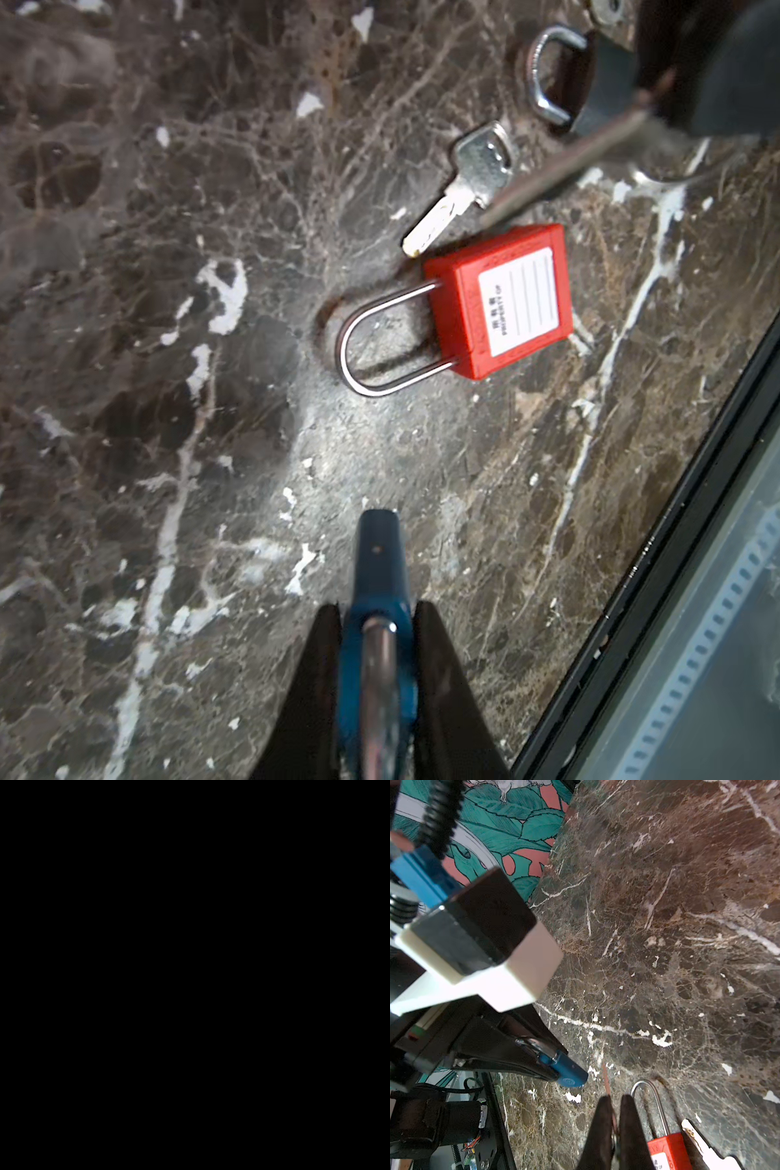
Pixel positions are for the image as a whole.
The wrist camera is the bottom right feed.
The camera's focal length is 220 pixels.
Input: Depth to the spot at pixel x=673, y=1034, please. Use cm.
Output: 18.1 cm
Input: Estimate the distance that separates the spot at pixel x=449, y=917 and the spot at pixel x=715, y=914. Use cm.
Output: 19.4 cm
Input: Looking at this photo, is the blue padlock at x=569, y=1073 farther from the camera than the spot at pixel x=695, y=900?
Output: No
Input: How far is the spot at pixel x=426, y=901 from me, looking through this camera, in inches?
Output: 3.3 in
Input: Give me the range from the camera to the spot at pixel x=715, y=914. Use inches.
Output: 7.2 in
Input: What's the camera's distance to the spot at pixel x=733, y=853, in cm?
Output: 18.6 cm
